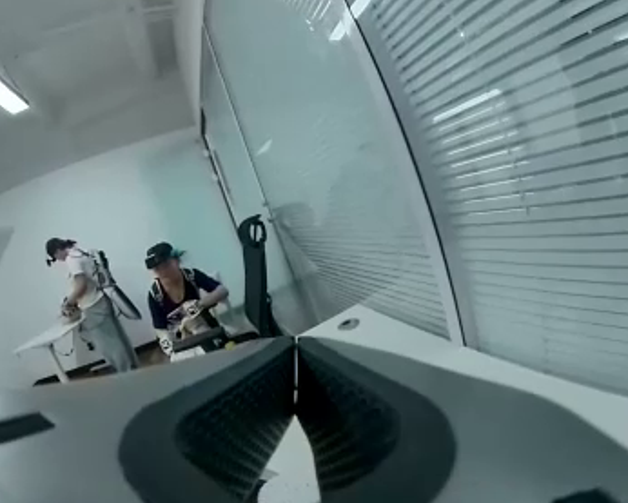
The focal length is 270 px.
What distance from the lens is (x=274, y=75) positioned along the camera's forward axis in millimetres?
786

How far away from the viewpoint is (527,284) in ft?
1.208

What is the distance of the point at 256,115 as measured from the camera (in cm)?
106.7

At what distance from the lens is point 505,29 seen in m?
0.227

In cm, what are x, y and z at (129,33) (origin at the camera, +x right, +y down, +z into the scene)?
(-179.3, -202.8, 181.9)

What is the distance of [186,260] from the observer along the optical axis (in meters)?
3.001

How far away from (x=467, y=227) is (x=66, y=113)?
402.2 cm

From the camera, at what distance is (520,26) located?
212 mm

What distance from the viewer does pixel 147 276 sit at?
2.848 m

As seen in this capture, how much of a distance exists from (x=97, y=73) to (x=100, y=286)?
7.882 feet

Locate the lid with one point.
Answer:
[287,498]

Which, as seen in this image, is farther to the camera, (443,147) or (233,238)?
(233,238)

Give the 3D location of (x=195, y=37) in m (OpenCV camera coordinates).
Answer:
(-0.819, -1.437, 1.434)

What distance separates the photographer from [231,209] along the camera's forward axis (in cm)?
316.1

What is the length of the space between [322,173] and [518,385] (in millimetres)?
685

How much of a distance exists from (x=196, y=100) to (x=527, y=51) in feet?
8.870

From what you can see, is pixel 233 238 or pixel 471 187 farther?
pixel 233 238

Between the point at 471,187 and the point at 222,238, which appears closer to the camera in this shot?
the point at 471,187
